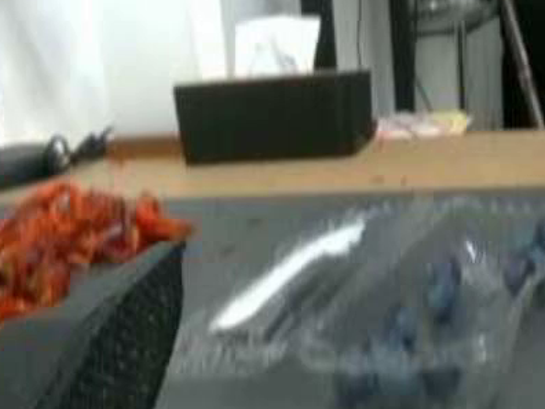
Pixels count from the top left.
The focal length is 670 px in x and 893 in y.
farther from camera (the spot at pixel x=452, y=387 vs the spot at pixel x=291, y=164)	the spot at pixel x=291, y=164
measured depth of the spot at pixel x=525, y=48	262 cm
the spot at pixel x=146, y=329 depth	11 cm
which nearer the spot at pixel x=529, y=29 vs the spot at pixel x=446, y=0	the spot at pixel x=446, y=0
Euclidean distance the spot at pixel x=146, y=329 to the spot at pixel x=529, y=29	276 cm
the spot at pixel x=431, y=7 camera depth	189 cm
